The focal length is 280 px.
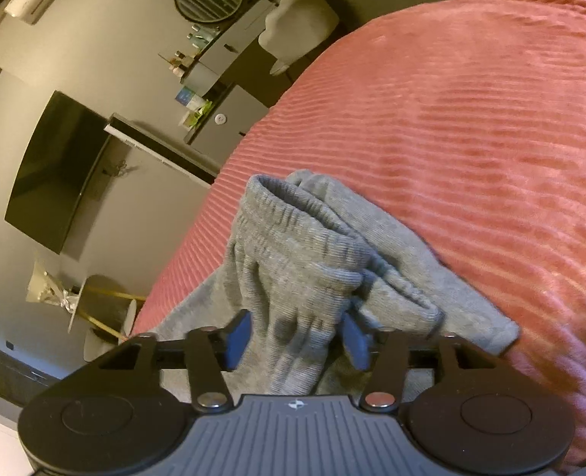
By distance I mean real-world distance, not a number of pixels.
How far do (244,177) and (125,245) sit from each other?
1771 mm

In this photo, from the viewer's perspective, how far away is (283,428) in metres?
0.048

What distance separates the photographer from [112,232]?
1768 millimetres

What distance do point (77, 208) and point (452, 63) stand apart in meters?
2.103

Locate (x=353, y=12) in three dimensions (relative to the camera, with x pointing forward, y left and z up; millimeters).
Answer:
(1238, -342, 1316)

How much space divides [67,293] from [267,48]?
194.3cm

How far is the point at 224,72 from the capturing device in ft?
4.232

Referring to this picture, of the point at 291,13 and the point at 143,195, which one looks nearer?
the point at 291,13

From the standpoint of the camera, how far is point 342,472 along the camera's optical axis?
3.6 cm

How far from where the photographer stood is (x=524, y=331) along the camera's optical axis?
0.113 m

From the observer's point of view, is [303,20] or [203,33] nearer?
[303,20]

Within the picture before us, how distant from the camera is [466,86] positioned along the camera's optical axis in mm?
225

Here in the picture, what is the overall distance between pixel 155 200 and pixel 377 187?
189.7 centimetres

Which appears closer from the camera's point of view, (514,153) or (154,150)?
(514,153)

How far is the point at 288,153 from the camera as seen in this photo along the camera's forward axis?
0.447 m

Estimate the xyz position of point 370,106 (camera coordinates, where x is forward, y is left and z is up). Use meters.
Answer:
(0.338, -0.101, 0.175)

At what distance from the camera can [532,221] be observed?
13.4 centimetres

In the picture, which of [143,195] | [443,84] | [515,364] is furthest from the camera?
[143,195]

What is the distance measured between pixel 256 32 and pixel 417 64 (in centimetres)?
131.2

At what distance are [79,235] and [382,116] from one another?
214.6 centimetres

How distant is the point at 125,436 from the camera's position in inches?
1.51

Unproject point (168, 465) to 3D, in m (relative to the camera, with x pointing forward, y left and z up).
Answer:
(0.035, 0.023, -0.040)

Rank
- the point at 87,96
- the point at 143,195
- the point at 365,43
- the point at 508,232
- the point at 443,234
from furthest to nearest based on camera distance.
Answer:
the point at 143,195, the point at 87,96, the point at 365,43, the point at 443,234, the point at 508,232
